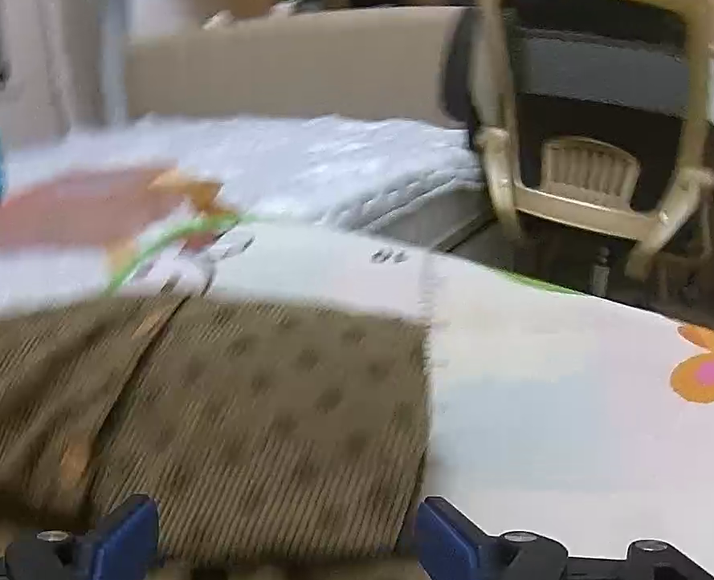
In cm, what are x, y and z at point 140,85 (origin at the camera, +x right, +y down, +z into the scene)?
(-80.5, -81.2, 211.3)

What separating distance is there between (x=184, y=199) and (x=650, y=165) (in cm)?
82.4

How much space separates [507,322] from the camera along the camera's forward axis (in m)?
0.414

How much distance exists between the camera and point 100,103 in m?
2.718

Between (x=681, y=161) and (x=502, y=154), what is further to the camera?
(x=502, y=154)

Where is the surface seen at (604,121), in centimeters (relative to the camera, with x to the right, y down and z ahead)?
(47.4, -33.1, 104.9)

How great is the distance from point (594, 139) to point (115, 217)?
2.856 ft

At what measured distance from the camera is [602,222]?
1.058 metres

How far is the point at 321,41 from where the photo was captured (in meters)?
1.646

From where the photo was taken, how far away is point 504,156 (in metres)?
1.177

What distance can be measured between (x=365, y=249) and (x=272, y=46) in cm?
143.5

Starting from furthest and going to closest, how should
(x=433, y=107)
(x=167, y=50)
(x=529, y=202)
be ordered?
(x=167, y=50) → (x=433, y=107) → (x=529, y=202)

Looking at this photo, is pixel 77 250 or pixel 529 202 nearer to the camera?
pixel 77 250

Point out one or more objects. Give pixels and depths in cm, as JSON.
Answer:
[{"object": "beige office chair", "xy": [593, 119], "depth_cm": 106.1}]

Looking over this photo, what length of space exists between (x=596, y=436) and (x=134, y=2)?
92.21 inches

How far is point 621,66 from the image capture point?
97.4 cm

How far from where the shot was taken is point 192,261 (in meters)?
0.534

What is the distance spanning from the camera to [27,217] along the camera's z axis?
66.8cm
